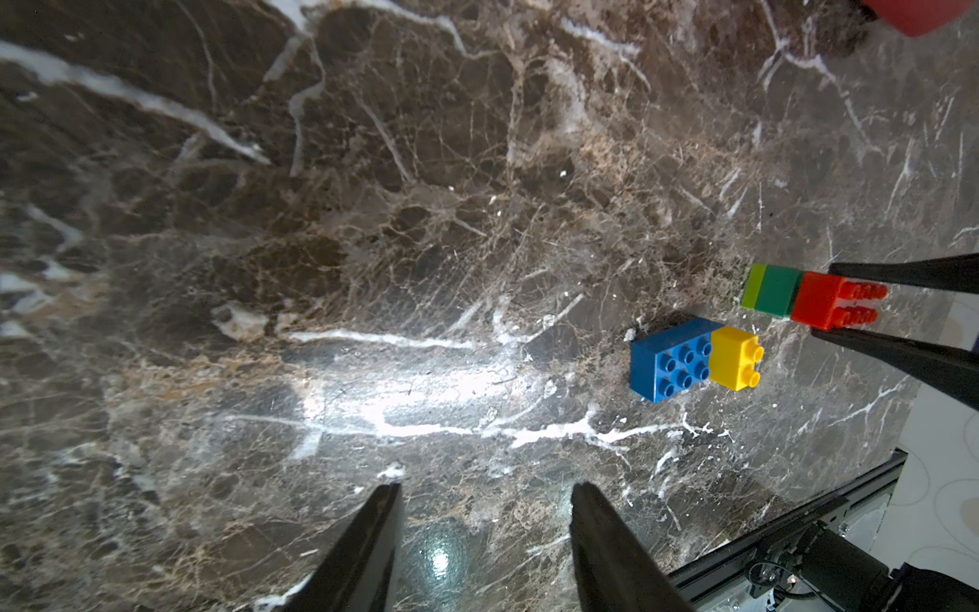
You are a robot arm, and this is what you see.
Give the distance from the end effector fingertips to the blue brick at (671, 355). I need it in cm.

16.0 cm

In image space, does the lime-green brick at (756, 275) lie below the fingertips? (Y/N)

N

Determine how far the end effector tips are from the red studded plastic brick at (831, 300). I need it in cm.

24.8 cm

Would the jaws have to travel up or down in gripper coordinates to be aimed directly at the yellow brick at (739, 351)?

down

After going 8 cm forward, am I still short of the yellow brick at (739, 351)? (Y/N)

Y

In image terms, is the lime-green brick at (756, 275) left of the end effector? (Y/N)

N

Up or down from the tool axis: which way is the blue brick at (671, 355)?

down

